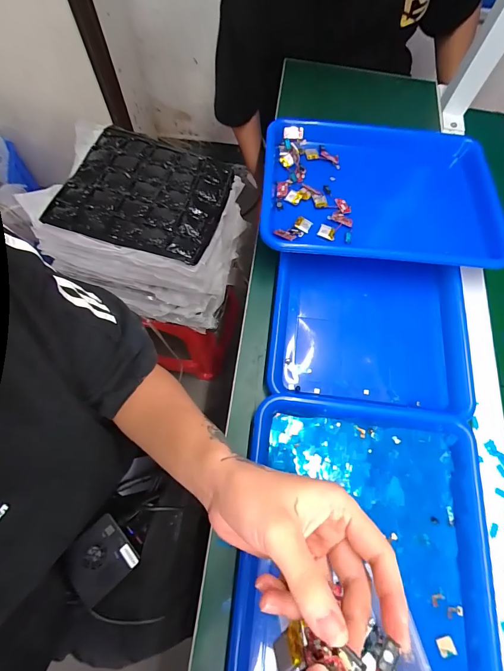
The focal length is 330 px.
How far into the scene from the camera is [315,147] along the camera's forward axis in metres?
0.525

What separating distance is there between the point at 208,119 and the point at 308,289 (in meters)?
1.217

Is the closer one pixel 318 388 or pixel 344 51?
pixel 318 388

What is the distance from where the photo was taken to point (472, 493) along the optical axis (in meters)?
0.359

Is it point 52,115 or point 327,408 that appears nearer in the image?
point 327,408

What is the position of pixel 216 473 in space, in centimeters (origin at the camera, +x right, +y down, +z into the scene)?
(-2.6, 10.1, 24.1)

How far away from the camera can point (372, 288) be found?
45.0 cm

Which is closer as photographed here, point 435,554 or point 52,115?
point 435,554

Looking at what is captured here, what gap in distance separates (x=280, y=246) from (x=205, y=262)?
0.217 metres

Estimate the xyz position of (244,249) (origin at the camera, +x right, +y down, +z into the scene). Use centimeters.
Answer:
(-1.9, -22.7, 86.6)

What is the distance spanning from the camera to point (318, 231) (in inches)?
17.70

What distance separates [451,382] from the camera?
0.409 meters

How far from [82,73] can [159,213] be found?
74.8cm

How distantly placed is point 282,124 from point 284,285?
10.33 inches

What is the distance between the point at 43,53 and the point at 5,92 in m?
0.203

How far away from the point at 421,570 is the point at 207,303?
0.566 meters

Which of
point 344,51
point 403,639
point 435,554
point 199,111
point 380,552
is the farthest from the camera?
point 199,111

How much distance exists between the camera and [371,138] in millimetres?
515

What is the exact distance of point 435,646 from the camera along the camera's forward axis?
0.325 m

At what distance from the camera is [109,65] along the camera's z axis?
3.289 feet

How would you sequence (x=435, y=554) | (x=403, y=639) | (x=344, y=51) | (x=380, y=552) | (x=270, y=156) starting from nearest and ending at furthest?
(x=403, y=639) → (x=380, y=552) → (x=435, y=554) → (x=270, y=156) → (x=344, y=51)

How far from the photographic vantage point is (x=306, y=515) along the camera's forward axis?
0.214 m

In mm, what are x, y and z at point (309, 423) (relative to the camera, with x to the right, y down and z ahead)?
(68, 104, 393)
